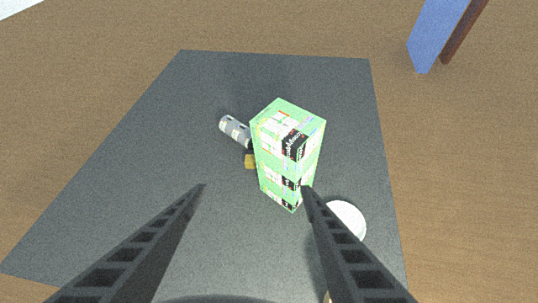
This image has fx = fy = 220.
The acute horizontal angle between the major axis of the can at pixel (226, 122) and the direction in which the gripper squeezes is 41°.
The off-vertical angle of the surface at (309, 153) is 0°.
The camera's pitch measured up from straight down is 38°.
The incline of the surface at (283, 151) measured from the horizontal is 90°.
